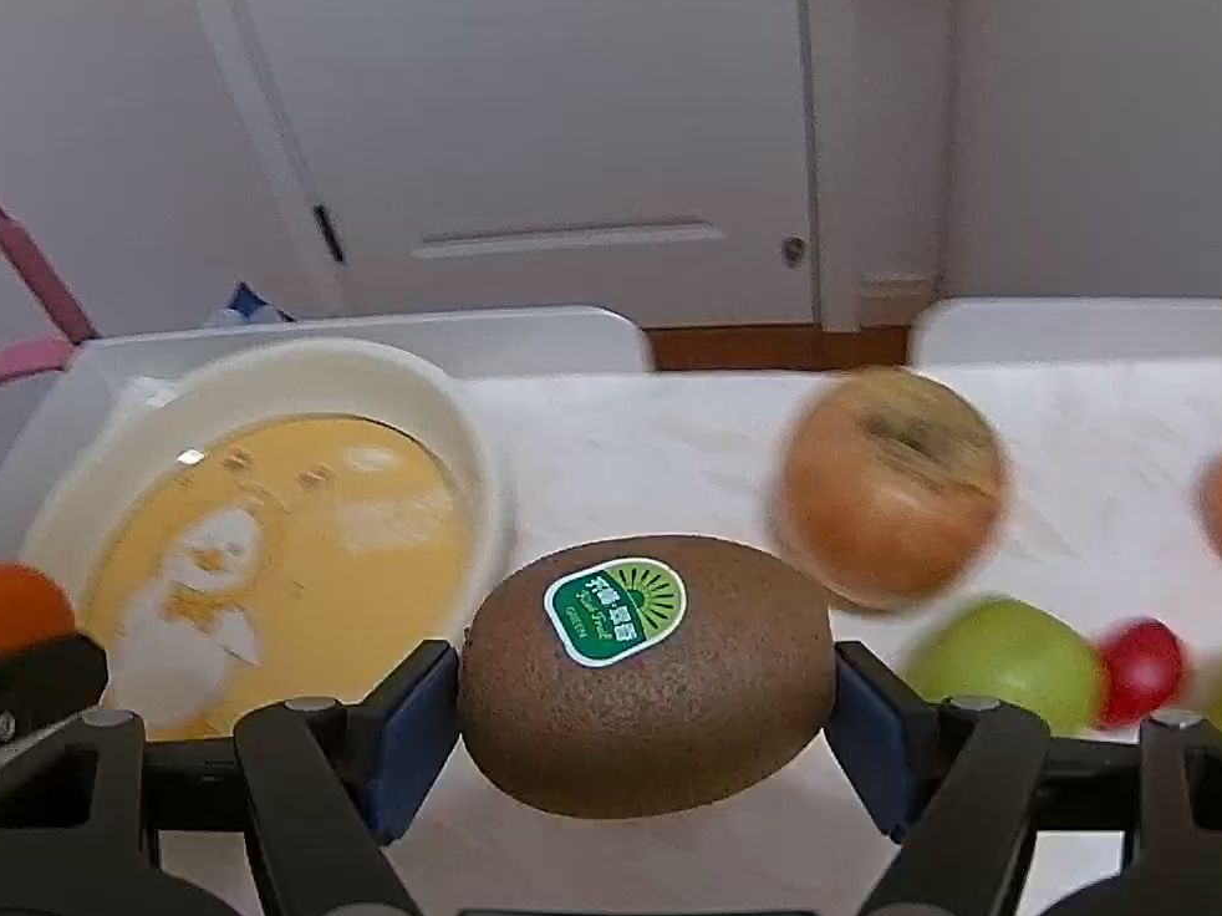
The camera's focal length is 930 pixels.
Which direction, left or right in the image, do you nudge the red tomato at pixel (x=1144, y=654) to move it nearer the kiwi?
Answer:
Left
If both were the same real size, which would look bigger in the photo: the red tomato at pixel (x=1144, y=654) or the kiwi?
Answer:
The kiwi
If a scanner swept across the photo starting from its right edge, which would it reach first, the red tomato at pixel (x=1144, y=654) or the kiwi?
Answer:
The red tomato
Relative to the kiwi, does the red tomato at pixel (x=1144, y=654) belong to the foreground or the background of the shot?
Answer:
The background
